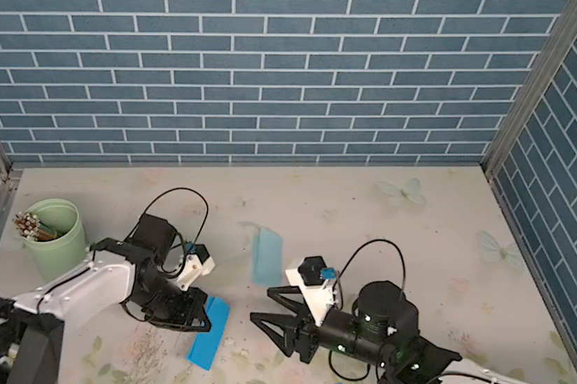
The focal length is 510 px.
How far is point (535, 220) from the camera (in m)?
1.113
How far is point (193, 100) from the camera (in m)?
1.124
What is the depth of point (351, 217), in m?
1.160
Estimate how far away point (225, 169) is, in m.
1.261
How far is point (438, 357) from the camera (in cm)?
63.4
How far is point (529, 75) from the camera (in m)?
1.079
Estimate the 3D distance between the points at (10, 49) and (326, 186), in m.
0.747
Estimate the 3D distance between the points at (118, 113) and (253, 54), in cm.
33.3
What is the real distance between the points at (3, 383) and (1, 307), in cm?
7.1
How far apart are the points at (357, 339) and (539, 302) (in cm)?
55.4
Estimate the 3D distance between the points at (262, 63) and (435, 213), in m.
0.508
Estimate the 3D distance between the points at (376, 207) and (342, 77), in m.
0.307
